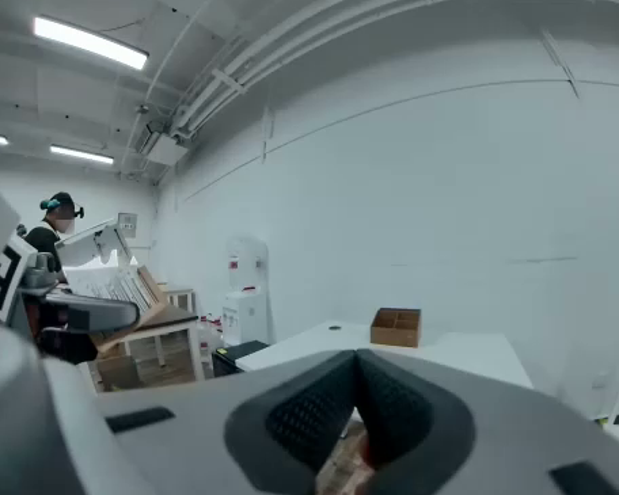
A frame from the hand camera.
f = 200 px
How far into the scene is the spot at pixel (x=213, y=220), counting from the camera, in feet? Roughly is fine.
roughly 8 feet
For this image, determine the depth of the spot at pixel (x=276, y=189). (Unit: feet) Roughly is fine.
roughly 6 feet
Is the spot at pixel (x=238, y=187) more remote from the camera than the spot at pixel (x=281, y=255)?
yes
